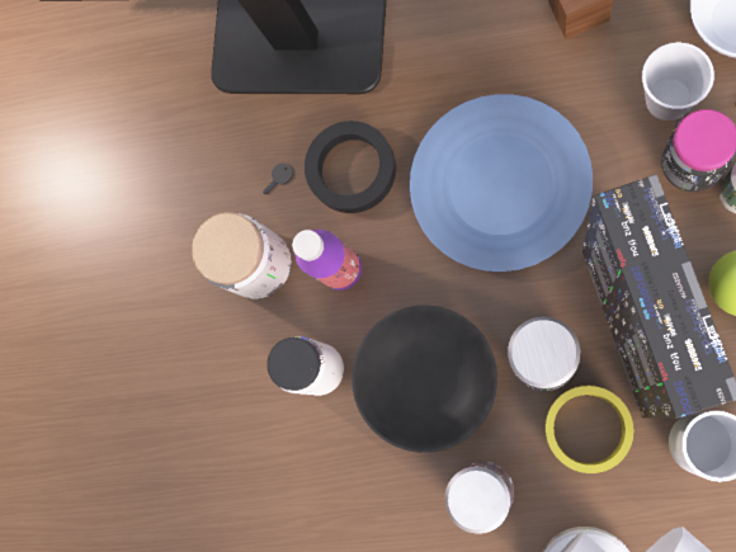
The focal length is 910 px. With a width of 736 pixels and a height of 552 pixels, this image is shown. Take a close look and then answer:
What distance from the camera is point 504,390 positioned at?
104.0cm

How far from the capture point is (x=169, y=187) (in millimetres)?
1160

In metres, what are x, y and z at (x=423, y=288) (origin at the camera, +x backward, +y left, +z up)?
(-1.076, -0.066, -0.015)

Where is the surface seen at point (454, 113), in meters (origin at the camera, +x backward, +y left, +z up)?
(-1.084, -0.104, 0.194)

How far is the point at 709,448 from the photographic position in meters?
0.983

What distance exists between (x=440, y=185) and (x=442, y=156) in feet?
0.116

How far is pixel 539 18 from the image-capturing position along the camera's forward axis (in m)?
1.099

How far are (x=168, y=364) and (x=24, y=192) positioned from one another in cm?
30.6

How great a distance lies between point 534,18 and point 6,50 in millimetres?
701

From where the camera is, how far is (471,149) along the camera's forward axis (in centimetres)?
108.6

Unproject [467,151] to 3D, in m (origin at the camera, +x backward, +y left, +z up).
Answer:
(-1.087, -0.120, 0.149)

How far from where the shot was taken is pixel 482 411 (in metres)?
1.001

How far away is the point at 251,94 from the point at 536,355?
0.502 metres

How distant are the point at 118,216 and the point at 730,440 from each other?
2.563 feet

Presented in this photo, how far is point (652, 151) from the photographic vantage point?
1.048m

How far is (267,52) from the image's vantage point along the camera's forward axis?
115.1 cm

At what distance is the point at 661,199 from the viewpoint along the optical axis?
30.18 inches

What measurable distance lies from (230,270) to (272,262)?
0.178ft
